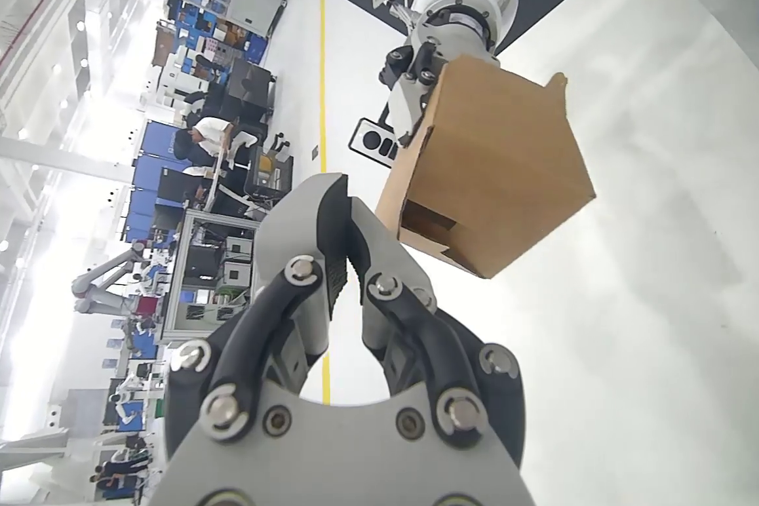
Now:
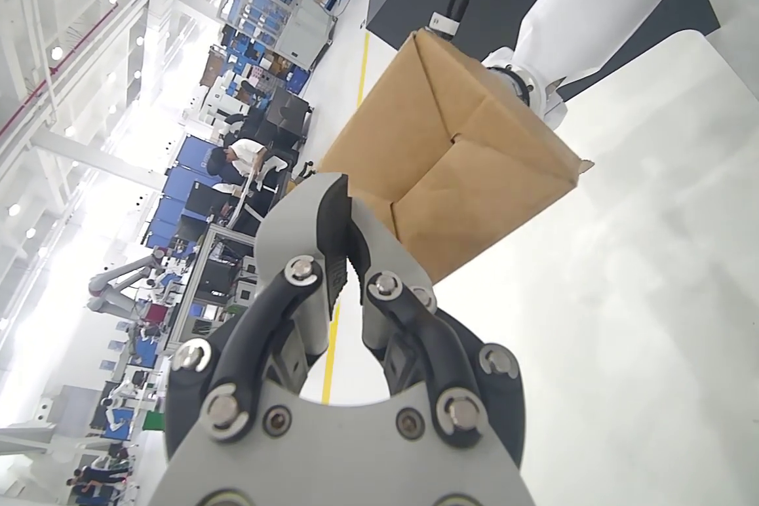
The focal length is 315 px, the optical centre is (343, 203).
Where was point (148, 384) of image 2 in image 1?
[153, 374]
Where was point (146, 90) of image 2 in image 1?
[96, 78]
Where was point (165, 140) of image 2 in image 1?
[126, 130]
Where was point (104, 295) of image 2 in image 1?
[90, 296]
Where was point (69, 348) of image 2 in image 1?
[67, 353]
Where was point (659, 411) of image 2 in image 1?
[631, 324]
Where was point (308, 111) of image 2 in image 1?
[271, 81]
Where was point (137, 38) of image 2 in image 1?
[77, 23]
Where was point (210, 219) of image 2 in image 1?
[185, 204]
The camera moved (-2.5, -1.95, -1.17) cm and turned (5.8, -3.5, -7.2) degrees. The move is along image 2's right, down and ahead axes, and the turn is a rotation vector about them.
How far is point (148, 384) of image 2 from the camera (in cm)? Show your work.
Match in image 1: (153, 374)
Lens distortion: too large to triangulate
Estimated depth ~ 573.4 cm
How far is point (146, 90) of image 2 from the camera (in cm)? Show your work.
Match in image 1: (96, 78)
Lens distortion: too large to triangulate
Estimated depth ~ 734.0 cm
